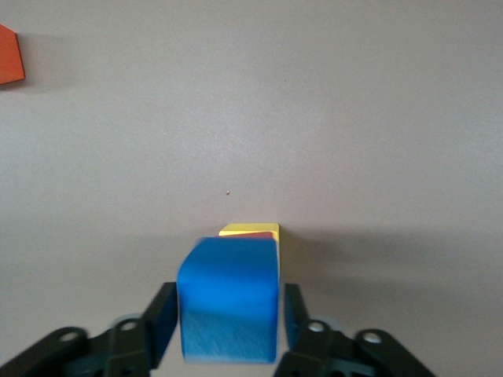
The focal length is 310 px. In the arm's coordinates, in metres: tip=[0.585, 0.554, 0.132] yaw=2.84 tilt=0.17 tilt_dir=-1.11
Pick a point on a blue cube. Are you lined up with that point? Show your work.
Blue cube: pixel (229, 298)
Going straight down, the gripper lands at: (233, 300)
Gap right in the image ≈ 0.003 m
Gap up in the image ≈ 0.008 m
Image right, in the arm's axes = (cos(yaw), sin(yaw)) = (cos(2.84), sin(2.84)) = (-0.955, 0.297)
Image up, in the arm's axes = (-sin(yaw), cos(yaw)) = (-0.297, -0.955)
Move = gap right × image right + gap up × image up = 0.003 × (-0.955, 0.297) + 0.008 × (-0.297, -0.955) = (-0.005, -0.007) m
New position = tip + move = (0.585, 0.554) + (-0.005, -0.007) = (0.580, 0.547) m
Distance to move = √((-0.005)² + (-0.007)²) = 0.009 m
Lined up (within 0.02 m)? 0.009 < 0.02, so yes
